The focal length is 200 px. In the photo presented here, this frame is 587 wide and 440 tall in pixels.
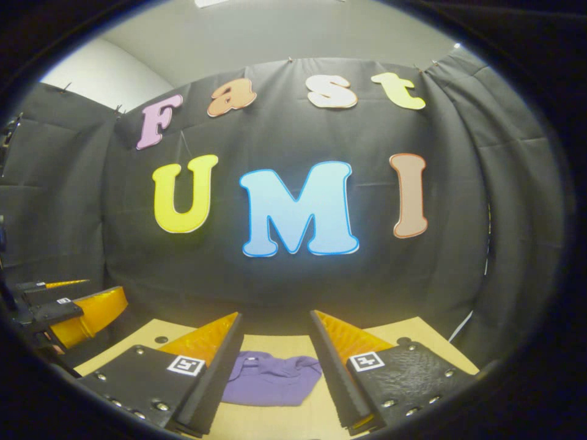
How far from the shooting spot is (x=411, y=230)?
591 mm

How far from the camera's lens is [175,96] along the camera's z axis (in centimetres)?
74.3

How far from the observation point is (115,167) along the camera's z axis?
69.8cm

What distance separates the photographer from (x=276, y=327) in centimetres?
60.4

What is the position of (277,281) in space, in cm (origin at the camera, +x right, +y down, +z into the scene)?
(-4.8, 22.7, 60.8)

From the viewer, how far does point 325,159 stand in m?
0.62

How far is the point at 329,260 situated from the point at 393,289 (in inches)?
11.27

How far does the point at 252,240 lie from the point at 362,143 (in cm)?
53.1

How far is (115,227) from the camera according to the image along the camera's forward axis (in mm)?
654

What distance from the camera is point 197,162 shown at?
2.152ft

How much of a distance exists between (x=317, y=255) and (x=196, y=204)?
0.46 m

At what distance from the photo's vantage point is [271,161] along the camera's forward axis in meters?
0.63

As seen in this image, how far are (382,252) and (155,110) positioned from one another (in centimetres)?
137.5

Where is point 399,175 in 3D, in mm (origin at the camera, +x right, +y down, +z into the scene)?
(369, -173, 591)

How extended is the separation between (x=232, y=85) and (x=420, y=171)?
3.029ft

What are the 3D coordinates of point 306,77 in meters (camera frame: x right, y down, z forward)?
(0.080, -0.707, 0.642)

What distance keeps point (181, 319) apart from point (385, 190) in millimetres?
955

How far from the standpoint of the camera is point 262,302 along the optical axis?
23.88 inches
